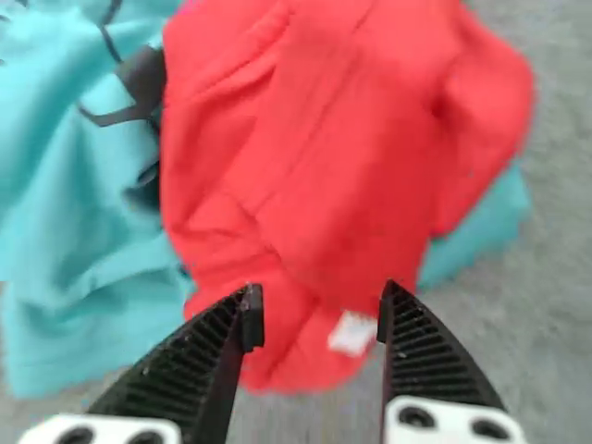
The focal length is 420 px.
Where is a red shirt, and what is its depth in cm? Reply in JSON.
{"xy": [323, 138], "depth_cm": 12.4}
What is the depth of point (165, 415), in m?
0.077
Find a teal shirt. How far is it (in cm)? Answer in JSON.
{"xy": [66, 185], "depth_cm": 14.4}
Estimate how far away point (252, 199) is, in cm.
14.6
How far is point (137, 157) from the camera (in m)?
0.137
